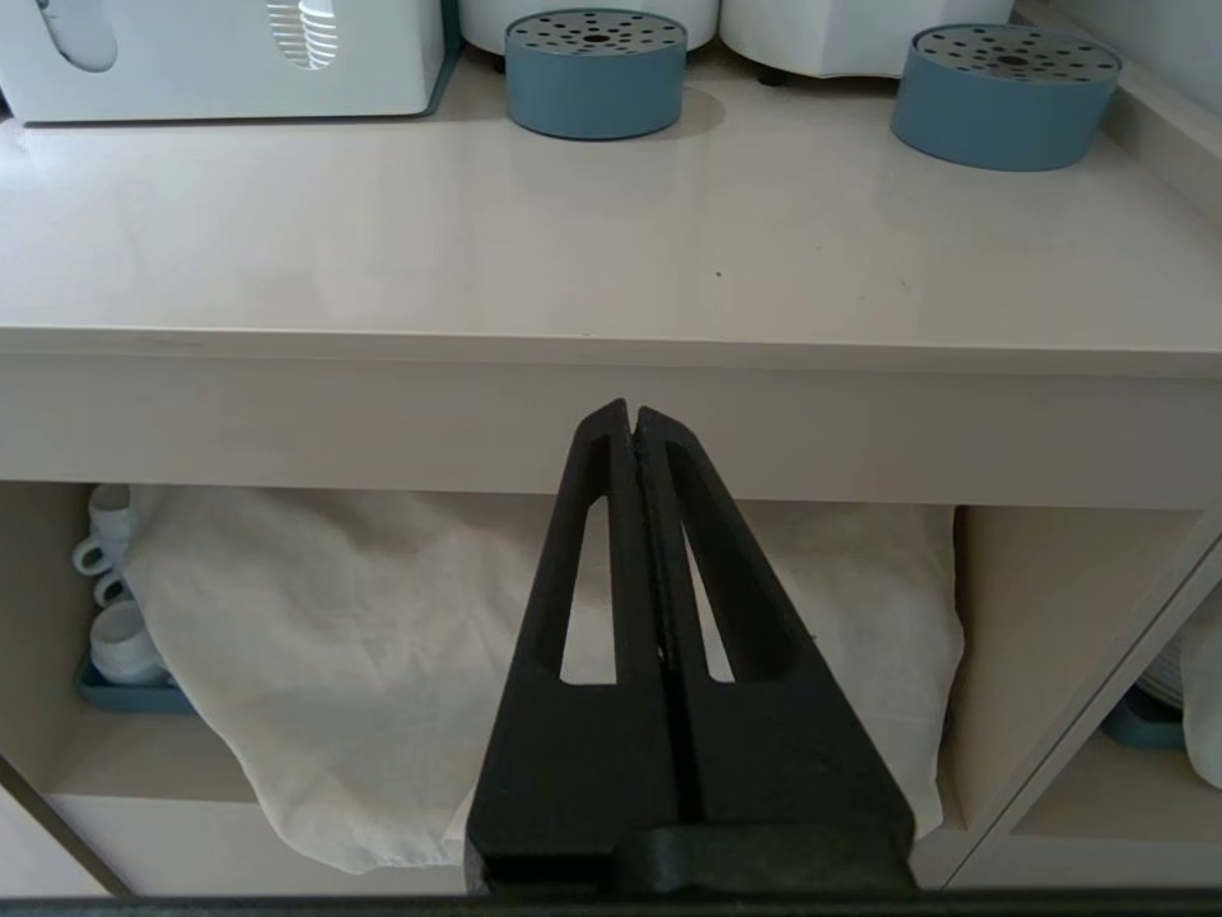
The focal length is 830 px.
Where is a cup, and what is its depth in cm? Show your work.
Location: (127, 660)
Endpoints: (104, 609), (138, 684)
Apparent size = sqrt((138 - 104)^2 + (684 - 609)^2) = 82 px
Physical size ≈ 7.3 cm
Depth = focal length * physical size / apparent size = 830 * 7.3 / 82 = 73.9 cm
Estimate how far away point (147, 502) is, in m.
0.711
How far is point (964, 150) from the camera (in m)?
0.488
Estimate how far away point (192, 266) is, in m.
0.409
